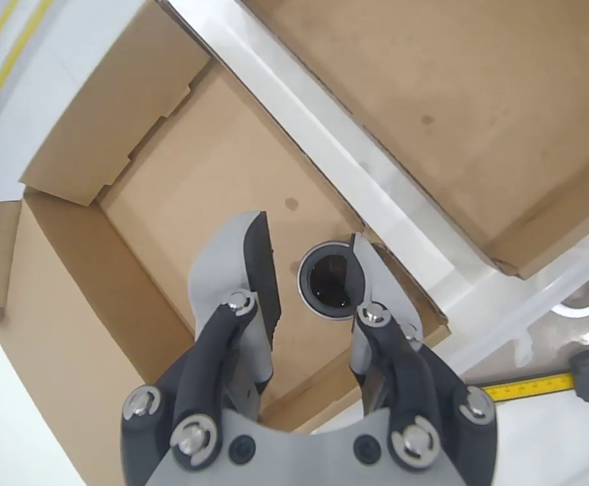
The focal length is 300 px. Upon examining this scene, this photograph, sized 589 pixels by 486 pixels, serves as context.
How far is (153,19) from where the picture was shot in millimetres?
223

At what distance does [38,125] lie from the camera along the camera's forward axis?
1.451m

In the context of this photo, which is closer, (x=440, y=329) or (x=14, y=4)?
(x=440, y=329)

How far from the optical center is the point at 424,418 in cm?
6.4

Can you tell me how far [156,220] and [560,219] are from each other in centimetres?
33.4

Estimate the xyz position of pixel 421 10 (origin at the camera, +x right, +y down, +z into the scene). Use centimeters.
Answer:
(10.0, -18.4, 22.2)

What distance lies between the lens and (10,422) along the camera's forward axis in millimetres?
413

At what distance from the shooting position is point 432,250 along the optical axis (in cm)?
23.5

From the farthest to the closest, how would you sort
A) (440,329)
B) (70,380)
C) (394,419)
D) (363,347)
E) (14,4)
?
(14,4) > (70,380) > (440,329) > (363,347) > (394,419)

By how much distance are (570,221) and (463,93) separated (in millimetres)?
123

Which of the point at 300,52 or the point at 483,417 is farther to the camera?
the point at 300,52

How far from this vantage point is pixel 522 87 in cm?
20.6

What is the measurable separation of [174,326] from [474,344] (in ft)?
0.847

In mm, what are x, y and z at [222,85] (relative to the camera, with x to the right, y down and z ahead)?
(-68, -147, 276)

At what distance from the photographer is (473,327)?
0.746ft

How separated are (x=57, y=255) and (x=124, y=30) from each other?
19.7 centimetres

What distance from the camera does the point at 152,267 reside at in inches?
12.32

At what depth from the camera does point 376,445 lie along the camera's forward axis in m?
0.061

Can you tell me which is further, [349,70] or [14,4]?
[14,4]

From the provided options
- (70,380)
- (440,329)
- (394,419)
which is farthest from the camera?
(70,380)

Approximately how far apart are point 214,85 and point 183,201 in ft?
0.377

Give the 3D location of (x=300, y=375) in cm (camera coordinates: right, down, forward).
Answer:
(0.6, 12.1, 27.3)

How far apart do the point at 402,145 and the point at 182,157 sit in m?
0.206
